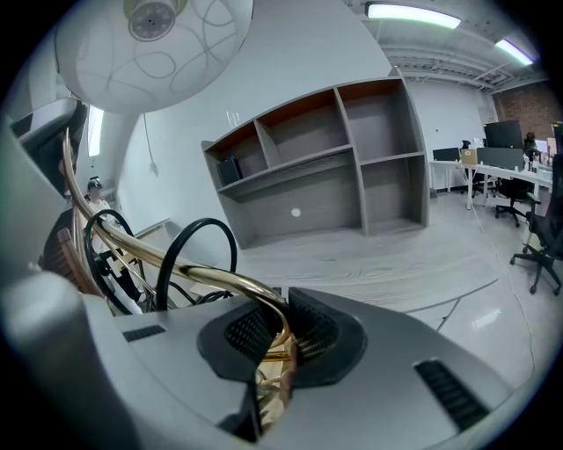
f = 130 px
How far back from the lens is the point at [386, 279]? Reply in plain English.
In camera coordinates, the point at [386, 279] has a depth of 26.2 cm.
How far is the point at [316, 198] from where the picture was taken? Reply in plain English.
The point at [316, 198] appears at a camera distance of 59.2 cm.
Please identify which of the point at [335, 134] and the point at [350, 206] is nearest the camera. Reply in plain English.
Comparing the point at [335, 134] with the point at [350, 206], the nearer to the camera is the point at [335, 134].
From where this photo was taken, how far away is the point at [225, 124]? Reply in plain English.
The point at [225, 124] has a depth from the camera of 59.7 cm.
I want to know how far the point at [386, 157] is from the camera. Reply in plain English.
The scene depth at the point at [386, 157] is 33.2 cm.
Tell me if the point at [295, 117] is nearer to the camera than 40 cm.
no
